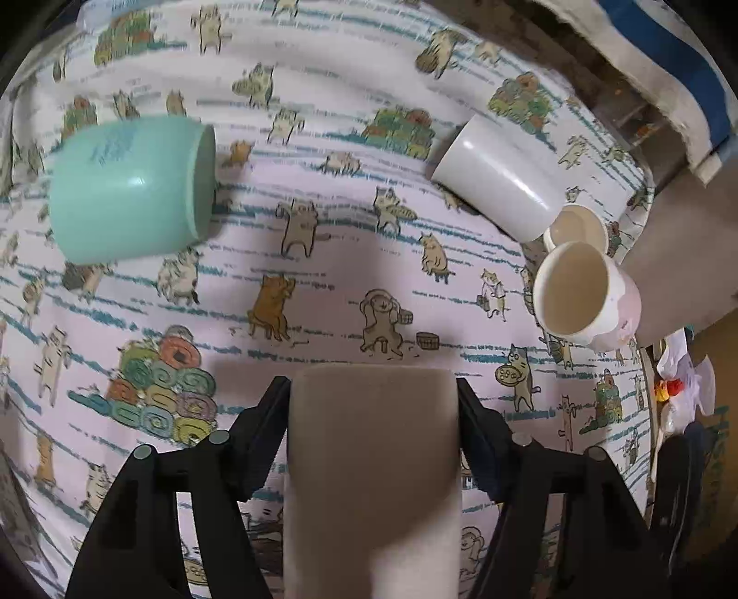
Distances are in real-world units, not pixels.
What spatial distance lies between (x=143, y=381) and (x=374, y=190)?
219 millimetres

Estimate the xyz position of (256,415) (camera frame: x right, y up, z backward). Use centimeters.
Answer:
(-3.5, -3.5, -8.2)

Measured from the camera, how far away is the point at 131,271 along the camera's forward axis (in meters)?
0.139

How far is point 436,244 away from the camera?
219 mm

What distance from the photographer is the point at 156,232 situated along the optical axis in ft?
0.371

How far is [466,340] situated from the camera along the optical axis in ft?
0.616

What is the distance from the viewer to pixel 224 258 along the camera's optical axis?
6.41 inches

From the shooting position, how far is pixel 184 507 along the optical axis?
0.321 ft

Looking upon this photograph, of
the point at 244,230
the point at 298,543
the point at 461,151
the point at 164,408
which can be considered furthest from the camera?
the point at 461,151

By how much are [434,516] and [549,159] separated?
35.6 centimetres

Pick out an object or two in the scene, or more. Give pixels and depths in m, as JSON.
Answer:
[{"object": "pink cup", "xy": [586, 295], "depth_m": 0.177}, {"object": "small cream cup", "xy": [576, 226], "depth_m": 0.233}, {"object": "cat-print cloth", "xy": [322, 194], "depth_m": 0.208}, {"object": "beige cup", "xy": [373, 460], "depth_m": 0.080}]

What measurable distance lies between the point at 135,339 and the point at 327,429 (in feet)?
0.429

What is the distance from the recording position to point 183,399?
0.403 feet

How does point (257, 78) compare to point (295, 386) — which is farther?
point (257, 78)

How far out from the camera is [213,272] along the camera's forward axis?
157 mm

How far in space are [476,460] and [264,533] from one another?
0.376 feet

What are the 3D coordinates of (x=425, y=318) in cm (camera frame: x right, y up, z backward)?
(3.9, -0.7, -18.7)

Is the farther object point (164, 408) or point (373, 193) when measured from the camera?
point (373, 193)
